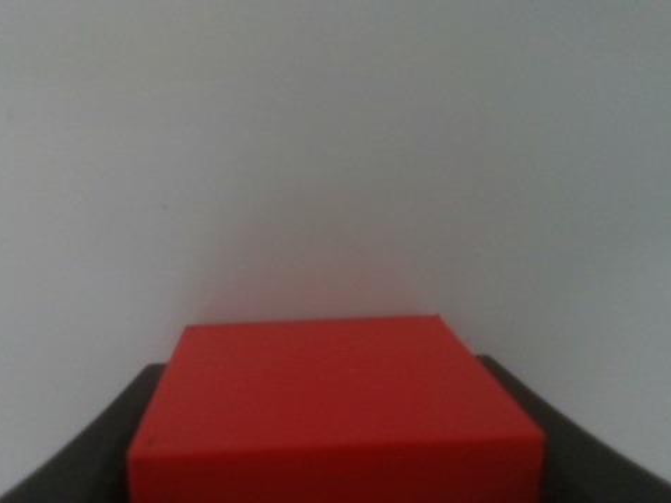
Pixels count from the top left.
depth to the red cube @ x=333, y=405: 98 millimetres
closer to viewer the surface at x=524, y=447 vs the surface at x=23, y=196: the surface at x=524, y=447
depth at the surface at x=434, y=166: 137 millimetres
